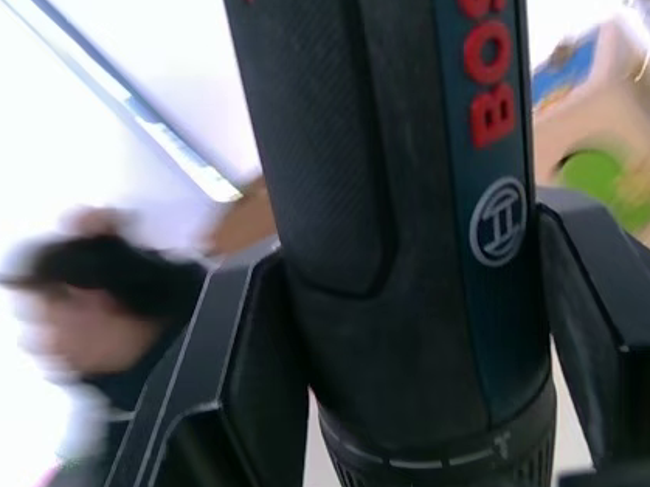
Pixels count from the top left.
Quick sanity check: the spot at [362, 189] more than 3.7 cm out from the camera? (yes/no)
Answer: yes
Distance of the screwdriver seen at [394, 135] from the lens? (in cm) No need to be exact.
Answer: 6 cm
What's the z-distance of the spot at [270, 82] from the camera? (in cm) No need to be exact.
Answer: 7 cm
what's the real distance the spot at [374, 36] to the screwdriver seen at [394, 135]
(in cm) No need to be exact.
Answer: 1 cm
Need depth of the spot at [374, 36] from the camera. (in cm) No need to be exact.
Answer: 6 cm
